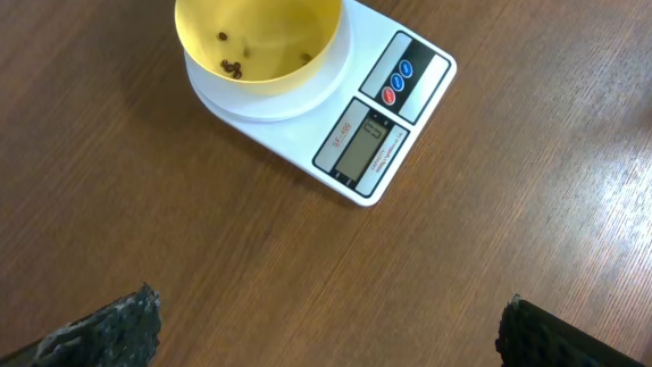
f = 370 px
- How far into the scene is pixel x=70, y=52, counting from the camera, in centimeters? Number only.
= 36.4
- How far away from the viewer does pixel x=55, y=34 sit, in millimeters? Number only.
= 370
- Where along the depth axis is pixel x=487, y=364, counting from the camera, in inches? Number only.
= 10.9
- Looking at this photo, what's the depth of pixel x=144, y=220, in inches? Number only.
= 12.7
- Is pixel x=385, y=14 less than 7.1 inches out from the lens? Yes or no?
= No
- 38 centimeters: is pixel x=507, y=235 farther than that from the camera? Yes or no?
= No
